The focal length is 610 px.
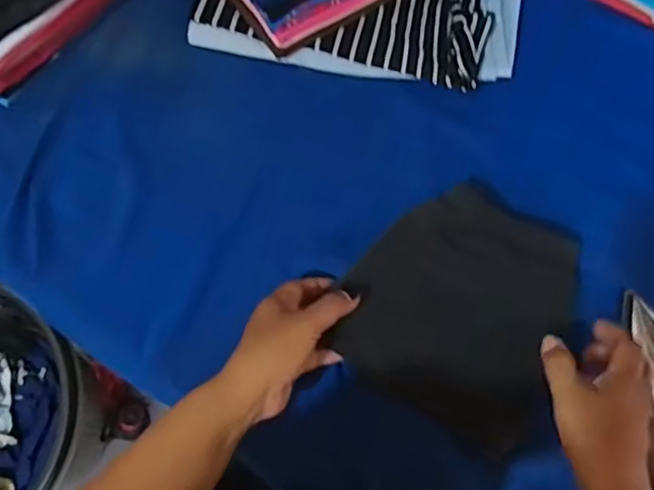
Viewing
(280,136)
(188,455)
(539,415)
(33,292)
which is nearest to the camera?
(188,455)

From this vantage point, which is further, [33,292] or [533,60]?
[533,60]

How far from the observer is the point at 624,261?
56.0 centimetres

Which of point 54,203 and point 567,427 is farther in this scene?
point 54,203

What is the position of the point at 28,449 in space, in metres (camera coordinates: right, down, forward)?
(-0.525, 0.361, 1.072)

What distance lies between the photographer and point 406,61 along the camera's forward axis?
0.604 metres

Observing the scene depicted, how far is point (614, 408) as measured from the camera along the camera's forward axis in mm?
414

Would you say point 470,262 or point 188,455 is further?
point 470,262

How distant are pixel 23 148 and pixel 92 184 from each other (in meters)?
0.082

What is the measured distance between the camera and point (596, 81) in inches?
23.66

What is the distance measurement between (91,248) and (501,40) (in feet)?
1.455

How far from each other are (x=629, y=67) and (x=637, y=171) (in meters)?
0.113

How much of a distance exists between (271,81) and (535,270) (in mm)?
316

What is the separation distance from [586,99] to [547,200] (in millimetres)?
108

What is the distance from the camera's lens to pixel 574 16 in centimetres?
63.3

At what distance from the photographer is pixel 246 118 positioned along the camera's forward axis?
0.603 meters

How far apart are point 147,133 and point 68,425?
1.990 ft

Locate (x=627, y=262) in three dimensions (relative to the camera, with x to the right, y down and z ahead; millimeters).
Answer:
(276, 16, 560)

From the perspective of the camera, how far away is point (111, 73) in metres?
0.595

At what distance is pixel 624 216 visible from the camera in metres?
0.568

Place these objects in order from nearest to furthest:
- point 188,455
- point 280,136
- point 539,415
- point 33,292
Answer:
1. point 188,455
2. point 539,415
3. point 33,292
4. point 280,136

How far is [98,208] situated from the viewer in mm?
563

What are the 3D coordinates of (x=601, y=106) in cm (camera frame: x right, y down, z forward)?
(26.7, -13.4, 59.1)
